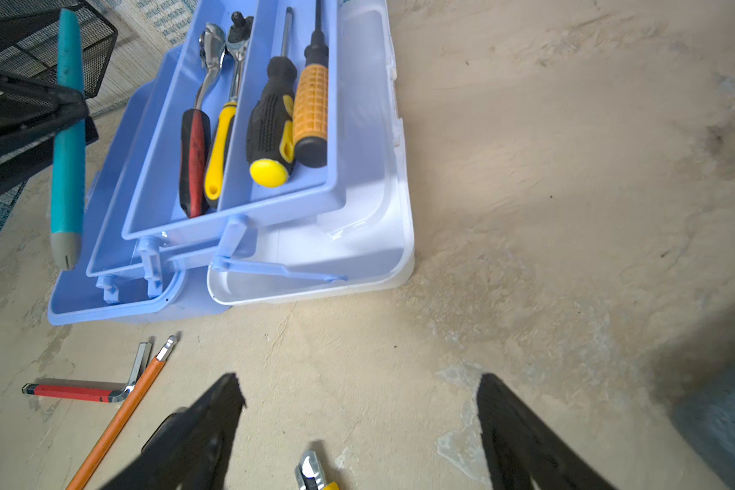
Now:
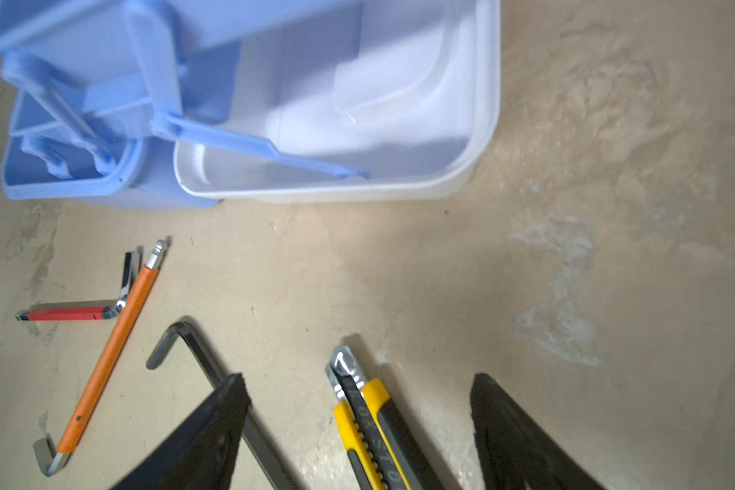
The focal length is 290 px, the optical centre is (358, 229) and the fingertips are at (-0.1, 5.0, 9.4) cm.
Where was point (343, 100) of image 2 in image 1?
[324, 228]
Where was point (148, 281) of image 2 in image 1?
[155, 371]
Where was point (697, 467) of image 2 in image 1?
out of view
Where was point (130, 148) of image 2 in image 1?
[176, 276]
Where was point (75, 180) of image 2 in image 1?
[124, 304]
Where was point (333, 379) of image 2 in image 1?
[300, 479]
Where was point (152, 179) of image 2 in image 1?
[185, 299]
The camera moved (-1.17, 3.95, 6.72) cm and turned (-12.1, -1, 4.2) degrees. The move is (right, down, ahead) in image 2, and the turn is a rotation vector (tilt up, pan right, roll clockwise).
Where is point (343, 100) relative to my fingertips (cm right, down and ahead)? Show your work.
Match in image 1: (324, 228)
Lens distortion: small, but non-square pixels can throw off triangulation
Estimated depth: about 17.7 cm
Right of the camera: about -0.9 cm
Down from the camera: about -7.4 cm
From the fingertips = (right, down, depth) - fingertips = (-0.9, -7.4, 17.7) - (-0.1, 5.0, 9.4) = (-0.8, -12.4, 8.3) cm
Would closing now pinch that exact spot? no
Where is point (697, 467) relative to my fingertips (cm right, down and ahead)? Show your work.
Match in image 1: out of view, so can't triangulate
Estimated depth: about 10.2 cm
Right of the camera: about 12.0 cm
Down from the camera: about 7.9 cm
From the fingertips = (right, down, depth) - fingertips = (12.0, 7.9, 10.2) - (-0.1, 5.0, 9.4) = (12.1, 2.9, 0.8) cm
Would closing now pinch that exact spot? no
